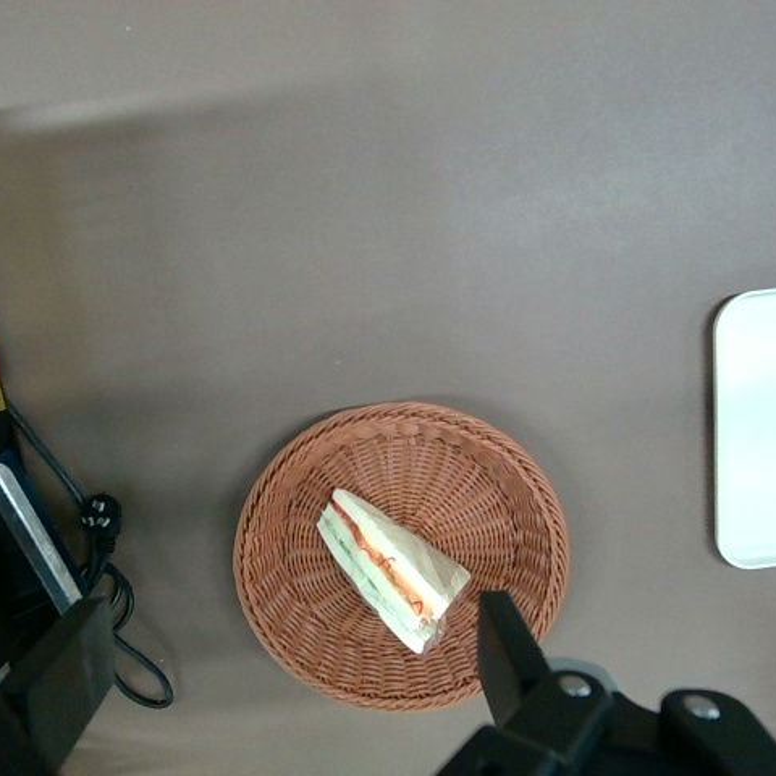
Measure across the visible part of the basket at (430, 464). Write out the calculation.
Actual span: about 29.1 cm
Edges: (276, 661), (522, 447)
Span in pixels = sqrt((522 - 276)^2 + (661 - 447)^2) = 326 px
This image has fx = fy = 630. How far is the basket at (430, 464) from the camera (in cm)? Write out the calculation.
Depth = focal length * actual span / span in pixels = 630 * 29.1 / 326 = 56.2 cm
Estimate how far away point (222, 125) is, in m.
0.525
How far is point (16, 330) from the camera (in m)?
0.558
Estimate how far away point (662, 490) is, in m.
0.591
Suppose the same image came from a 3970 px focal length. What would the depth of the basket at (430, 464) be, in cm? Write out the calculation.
Depth = focal length * actual span / span in pixels = 3970 * 29.1 / 326 = 354.4 cm
